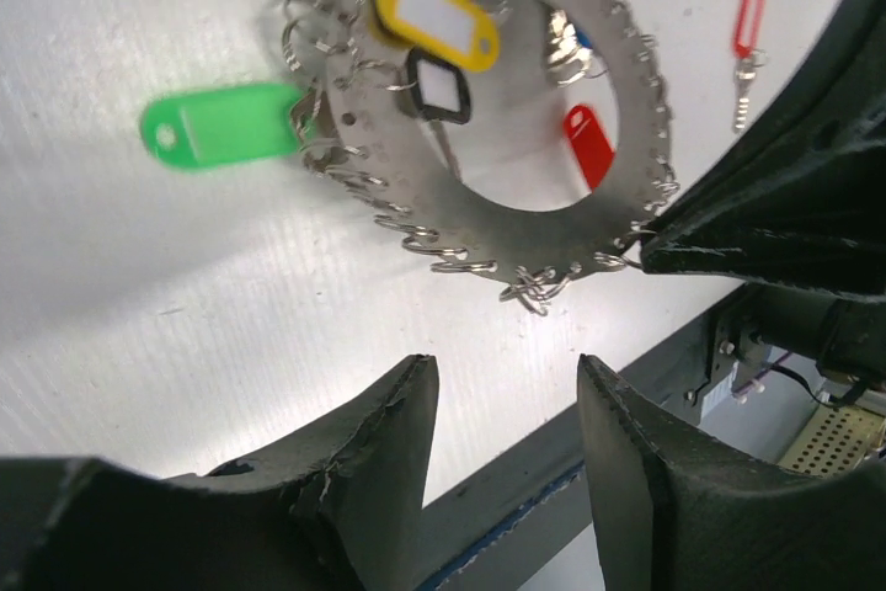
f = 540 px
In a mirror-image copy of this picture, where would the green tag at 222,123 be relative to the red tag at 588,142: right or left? right
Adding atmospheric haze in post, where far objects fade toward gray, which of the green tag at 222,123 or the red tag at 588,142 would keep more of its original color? the green tag
